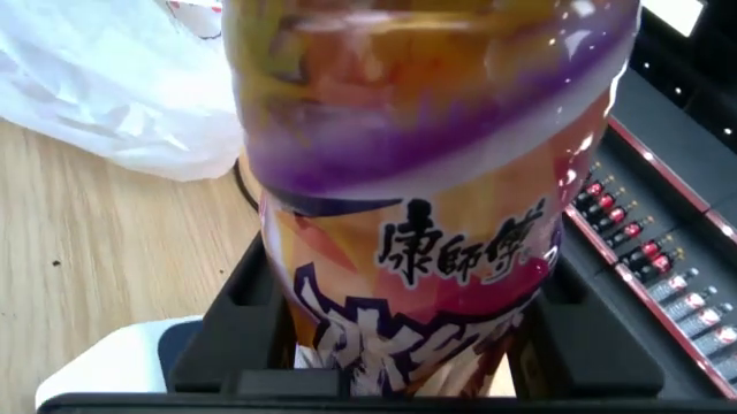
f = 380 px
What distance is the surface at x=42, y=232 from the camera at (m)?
approximately 0.169 m

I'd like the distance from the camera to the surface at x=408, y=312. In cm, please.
approximately 6.8 cm

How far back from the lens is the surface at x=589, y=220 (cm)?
approximately 187.4 cm

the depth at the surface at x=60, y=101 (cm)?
approximately 17.6 cm

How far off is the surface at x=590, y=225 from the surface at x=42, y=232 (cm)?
approximately 210.8 cm

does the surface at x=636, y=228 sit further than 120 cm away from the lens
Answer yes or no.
yes

